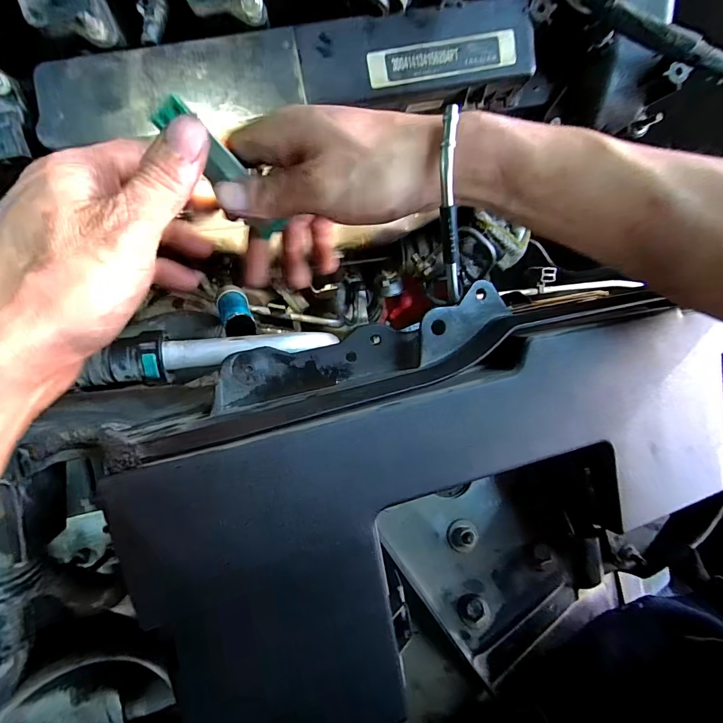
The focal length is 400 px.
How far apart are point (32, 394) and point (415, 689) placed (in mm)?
280

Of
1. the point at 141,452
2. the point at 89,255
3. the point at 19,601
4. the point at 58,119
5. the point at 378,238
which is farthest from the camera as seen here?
the point at 378,238

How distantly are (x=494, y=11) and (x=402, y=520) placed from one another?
35.4 cm

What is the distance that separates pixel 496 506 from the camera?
0.311 m

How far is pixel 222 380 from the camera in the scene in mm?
229

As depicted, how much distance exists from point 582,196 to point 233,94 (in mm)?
218

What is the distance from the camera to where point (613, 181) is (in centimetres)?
19.2

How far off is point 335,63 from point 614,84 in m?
0.206

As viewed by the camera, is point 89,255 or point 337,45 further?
point 337,45

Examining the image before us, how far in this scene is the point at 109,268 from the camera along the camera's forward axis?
0.153 meters

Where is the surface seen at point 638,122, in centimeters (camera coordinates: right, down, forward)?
(22.5, -19.4, 32.5)

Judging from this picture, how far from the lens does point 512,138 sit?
19.1 cm

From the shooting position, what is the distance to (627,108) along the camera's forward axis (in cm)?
30.7

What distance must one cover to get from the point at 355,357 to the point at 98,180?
0.150m

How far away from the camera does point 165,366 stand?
9.30 inches

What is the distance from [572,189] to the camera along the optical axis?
19.7 cm

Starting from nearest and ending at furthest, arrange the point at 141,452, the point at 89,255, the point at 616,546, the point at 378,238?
the point at 89,255
the point at 141,452
the point at 616,546
the point at 378,238

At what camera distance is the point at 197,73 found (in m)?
0.250

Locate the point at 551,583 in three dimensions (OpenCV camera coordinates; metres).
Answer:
(0.139, 0.162, 0.292)

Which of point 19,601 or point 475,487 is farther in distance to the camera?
point 475,487

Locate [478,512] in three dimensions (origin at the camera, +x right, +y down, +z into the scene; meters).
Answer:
(0.090, 0.116, 0.309)

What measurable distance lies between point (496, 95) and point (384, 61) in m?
0.089

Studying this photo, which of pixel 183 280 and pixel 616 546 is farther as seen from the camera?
pixel 616 546
